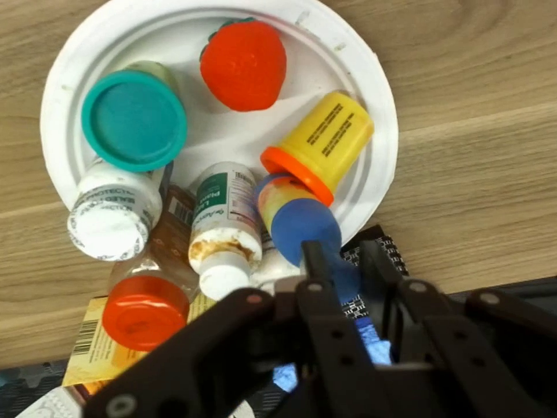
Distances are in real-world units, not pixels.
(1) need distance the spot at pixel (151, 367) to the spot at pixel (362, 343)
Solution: 46mm.
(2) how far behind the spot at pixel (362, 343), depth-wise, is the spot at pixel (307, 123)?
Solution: 141mm.
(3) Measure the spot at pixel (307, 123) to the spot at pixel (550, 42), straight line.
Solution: 156mm.
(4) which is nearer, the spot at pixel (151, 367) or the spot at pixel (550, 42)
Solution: The spot at pixel (151, 367).
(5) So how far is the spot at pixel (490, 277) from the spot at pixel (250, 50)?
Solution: 296mm.
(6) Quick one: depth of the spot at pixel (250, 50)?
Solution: 210mm.
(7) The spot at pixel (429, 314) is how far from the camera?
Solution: 113mm.
